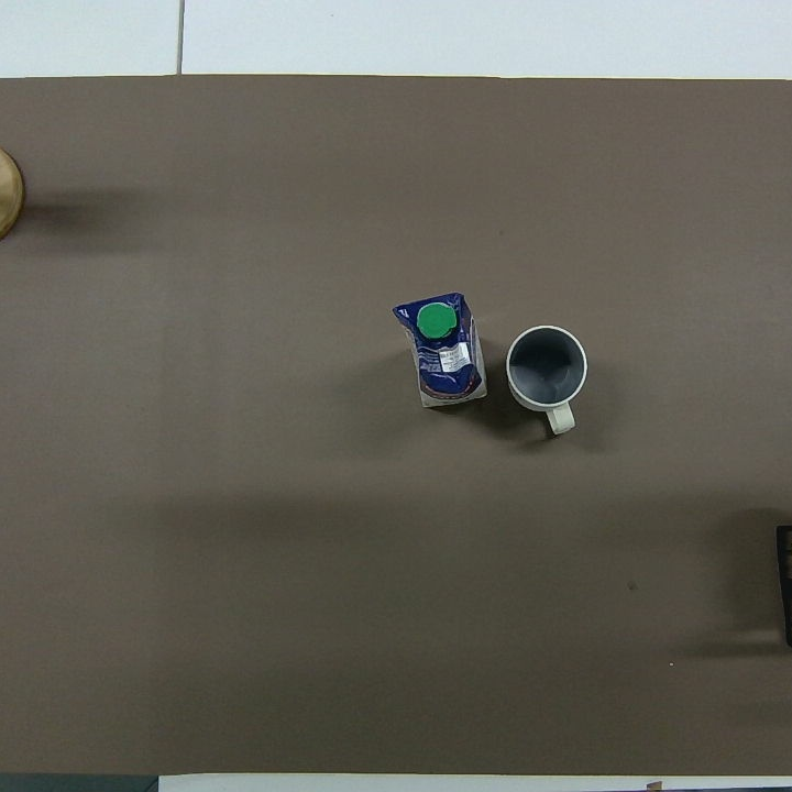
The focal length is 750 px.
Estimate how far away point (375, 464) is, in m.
0.85
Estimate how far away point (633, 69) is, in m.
0.91
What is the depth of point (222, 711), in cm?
81.6
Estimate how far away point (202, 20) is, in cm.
91.3
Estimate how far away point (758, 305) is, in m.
0.87
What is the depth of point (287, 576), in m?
0.84
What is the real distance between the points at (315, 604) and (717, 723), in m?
0.46
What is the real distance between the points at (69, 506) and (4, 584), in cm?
10.9
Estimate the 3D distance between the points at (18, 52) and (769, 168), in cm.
91.3
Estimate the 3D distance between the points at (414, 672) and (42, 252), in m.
0.65
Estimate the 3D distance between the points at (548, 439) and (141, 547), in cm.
46.9
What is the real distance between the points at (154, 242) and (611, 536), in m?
0.62
